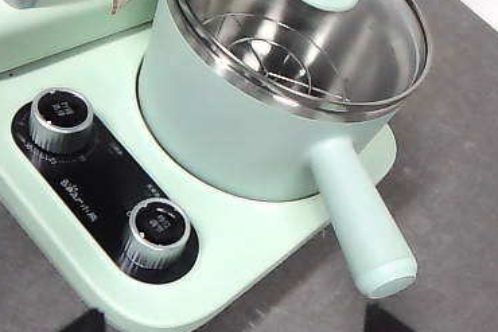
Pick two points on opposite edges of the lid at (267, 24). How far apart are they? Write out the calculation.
Physical size ≈ 15.4 cm
Edges: (171, 6), (427, 54)
Size in pixels = √((427 − 171)² + (54 − 6)²) = 260 px
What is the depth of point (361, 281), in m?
0.291
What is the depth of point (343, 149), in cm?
32.4
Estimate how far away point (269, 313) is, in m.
0.391
